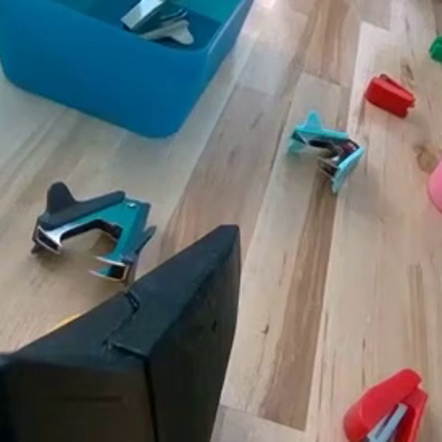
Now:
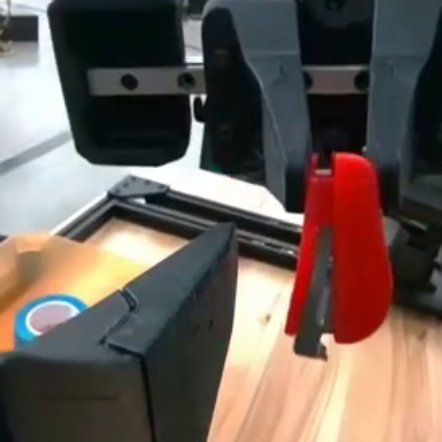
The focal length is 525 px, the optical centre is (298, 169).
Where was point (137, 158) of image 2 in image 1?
moved
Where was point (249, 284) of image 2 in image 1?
out of view
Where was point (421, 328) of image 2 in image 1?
out of view
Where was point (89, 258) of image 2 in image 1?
out of view
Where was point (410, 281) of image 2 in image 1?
out of view
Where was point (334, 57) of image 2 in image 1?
out of view
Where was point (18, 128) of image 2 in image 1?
out of view
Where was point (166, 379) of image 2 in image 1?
on the gripper
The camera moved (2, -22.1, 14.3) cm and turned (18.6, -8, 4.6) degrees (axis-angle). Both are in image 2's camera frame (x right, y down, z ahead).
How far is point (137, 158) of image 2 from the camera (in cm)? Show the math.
In image 1: it moved, so can't triangulate
Estimated depth ≈ 18.8 cm
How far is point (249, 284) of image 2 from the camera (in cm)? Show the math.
In image 1: out of view, so can't triangulate
Estimated depth ≈ 57.7 cm
